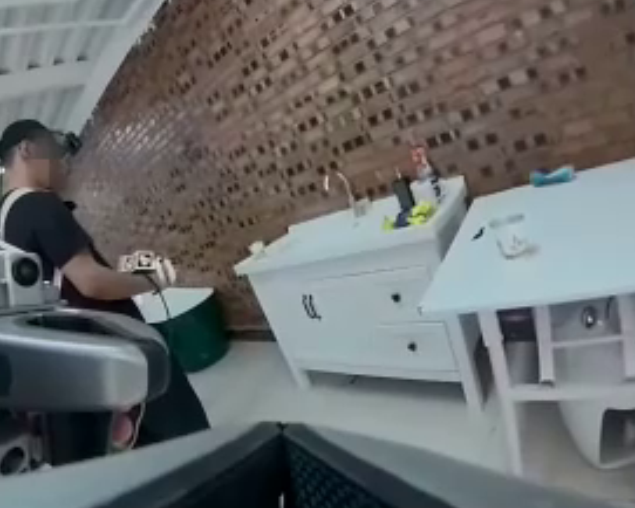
Q1. From the camera's viewpoint, is the brick wall at <399, 45> closer in than the point at <310, 106>? Yes or no? Not visible? Then just say 'N/A'.
A1. yes

